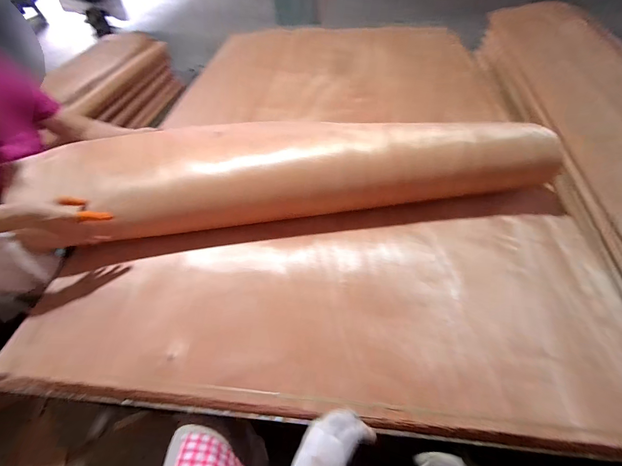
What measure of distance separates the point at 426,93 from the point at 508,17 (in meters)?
1.137

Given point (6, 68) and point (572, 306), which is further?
point (6, 68)

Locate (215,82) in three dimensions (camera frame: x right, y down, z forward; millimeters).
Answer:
(-415, -652, 1212)

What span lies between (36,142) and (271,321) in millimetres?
909

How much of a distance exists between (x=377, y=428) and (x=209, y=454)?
12.15 inches

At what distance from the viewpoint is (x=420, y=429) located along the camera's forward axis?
0.496 meters

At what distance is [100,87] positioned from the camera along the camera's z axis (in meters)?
1.572

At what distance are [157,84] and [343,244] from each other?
201.2 centimetres

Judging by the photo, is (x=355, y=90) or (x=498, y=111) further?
(x=355, y=90)

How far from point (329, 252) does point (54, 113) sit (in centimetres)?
97.7

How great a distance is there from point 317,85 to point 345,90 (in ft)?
0.402

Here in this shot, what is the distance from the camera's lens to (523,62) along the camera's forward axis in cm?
132.2

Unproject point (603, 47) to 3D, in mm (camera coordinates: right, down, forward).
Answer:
(1277, -808, 1245)

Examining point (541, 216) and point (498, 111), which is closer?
point (541, 216)

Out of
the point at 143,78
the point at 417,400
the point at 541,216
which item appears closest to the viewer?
the point at 417,400

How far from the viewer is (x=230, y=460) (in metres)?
0.529

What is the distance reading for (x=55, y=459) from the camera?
1.053 meters

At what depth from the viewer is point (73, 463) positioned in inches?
36.78

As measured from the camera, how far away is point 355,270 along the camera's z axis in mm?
662

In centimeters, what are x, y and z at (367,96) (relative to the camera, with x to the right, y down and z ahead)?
(22.8, -55.4, 114.5)

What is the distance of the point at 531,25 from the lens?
1.444 m

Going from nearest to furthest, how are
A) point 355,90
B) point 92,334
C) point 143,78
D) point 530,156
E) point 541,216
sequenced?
point 92,334, point 530,156, point 541,216, point 355,90, point 143,78

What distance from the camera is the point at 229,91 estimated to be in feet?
3.808
